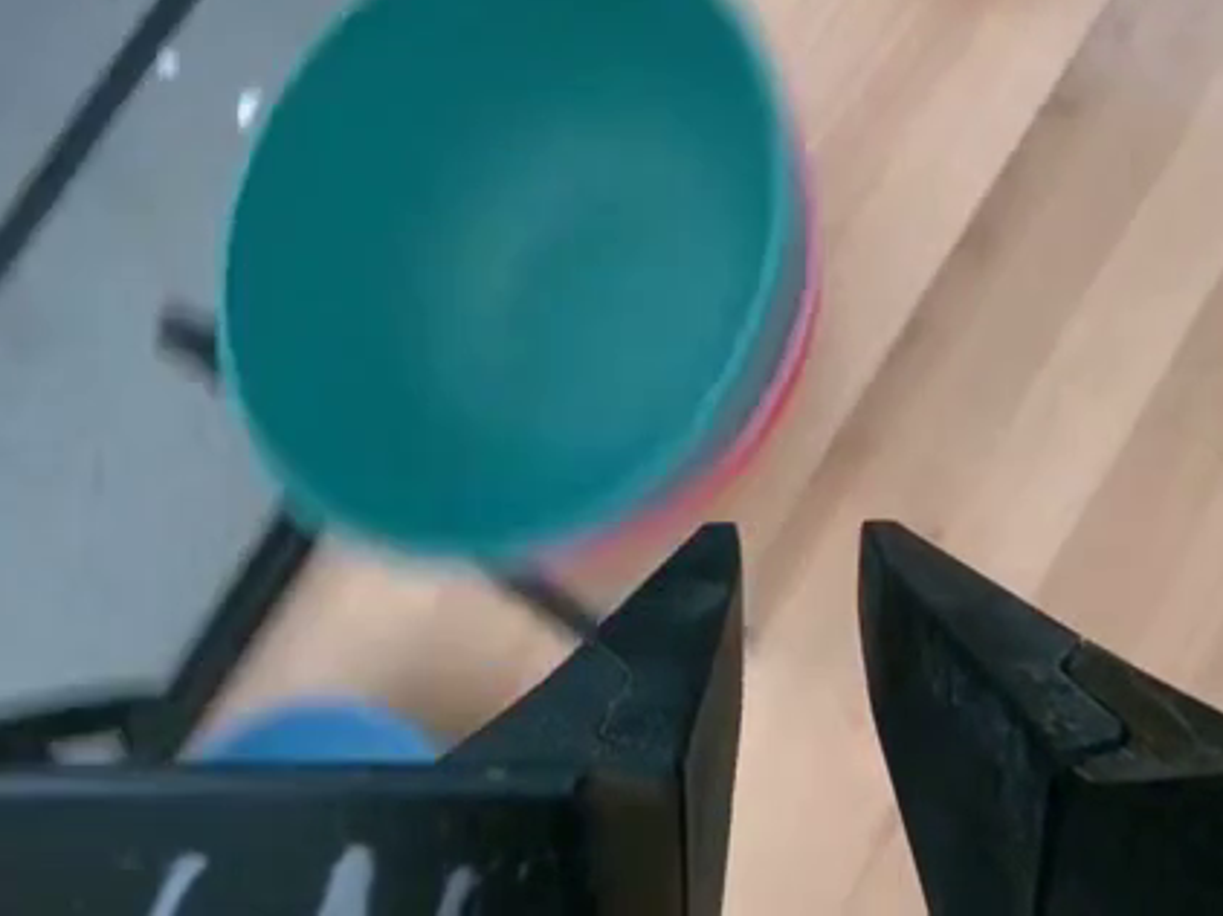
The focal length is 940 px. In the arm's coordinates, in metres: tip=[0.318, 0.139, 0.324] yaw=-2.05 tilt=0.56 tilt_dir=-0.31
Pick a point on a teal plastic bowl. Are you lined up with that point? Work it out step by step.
Teal plastic bowl: pixel (517, 250)
Where the gripper would land: (823, 587)
Error right in the image ≈ -0.085 m
Error up in the image ≈ 0.094 m
Image right, in the arm's axes = (cos(yaw), sin(yaw)) = (cos(-2.05), sin(-2.05)) = (-0.461, -0.887)
Image up, in the arm's axes = (-sin(yaw), cos(yaw)) = (0.887, -0.461)
Move = error right × image right + error up × image up = -0.085 × (-0.461, -0.887) + 0.094 × (0.887, -0.461) = (0.123, 0.032) m
Target = tip + move = (0.318, 0.139) + (0.123, 0.032) = (0.441, 0.171) m
Distance to move = √(0.123² + 0.032²) = 0.127 m
Lined up (within 0.02 m)? 0.127 ≥ 0.02, so no
